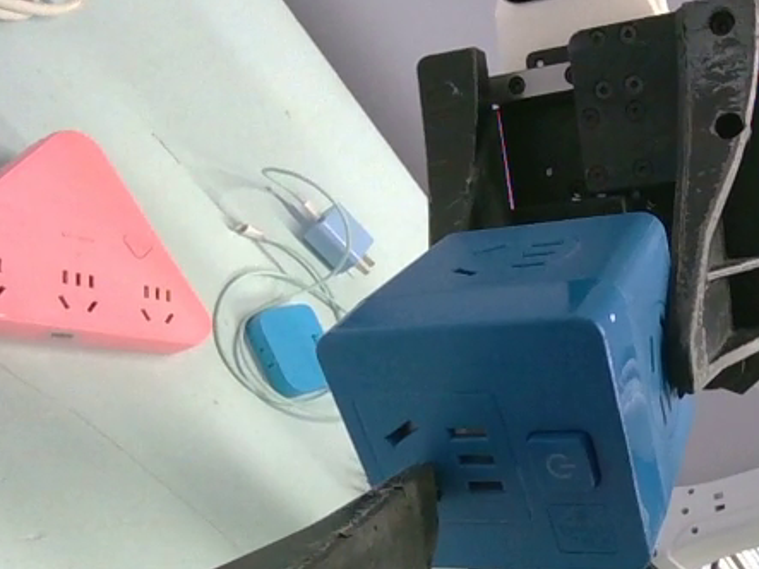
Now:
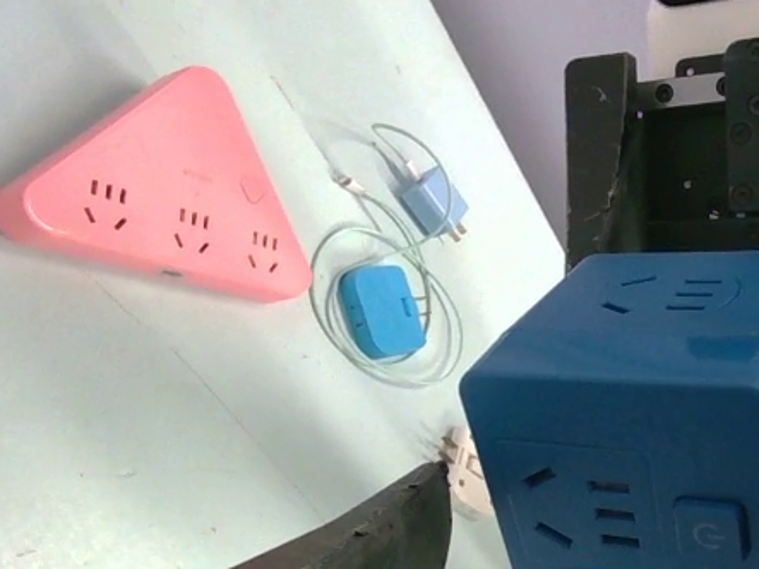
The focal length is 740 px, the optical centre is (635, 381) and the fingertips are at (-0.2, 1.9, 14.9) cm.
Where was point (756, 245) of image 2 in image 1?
[601, 213]
